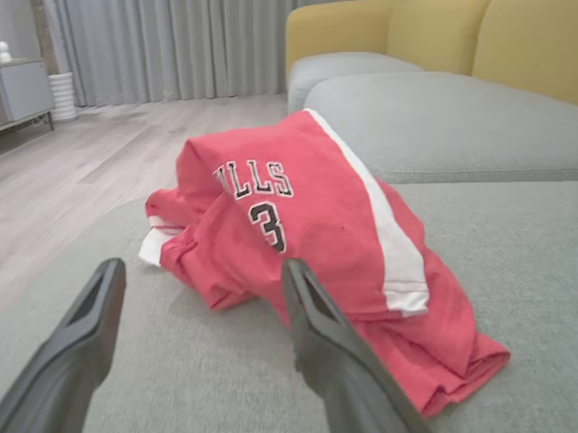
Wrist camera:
Input: what's the gap in depth from the point at (447, 143) to the point at (187, 51)
Report lengths in m. Just the number.
Output: 2.755
Input: Let me know the depth of the point at (371, 422). Report lengths in m. Just the number.
Output: 0.068
Input: How far apart are the point at (187, 51) and the point at (263, 428) in real space, point to point, in m? Just the number.
Output: 3.756
Input: How far is it from the point at (168, 78) over to the point at (371, 422), in m? Just the number.
Output: 3.893
Input: Which is nearer to the camera, would you say: the point at (263, 428) or the point at (168, 78)?
Output: point at (263, 428)
Input: Range to the point at (339, 154), in m? Just the number.
Output: 0.270
Input: From the camera, how far is the point at (305, 341), in m? Just the number.
Output: 0.087
Input: How far is the point at (305, 341) located from the point at (339, 154), in m? Just the number.
Output: 0.197
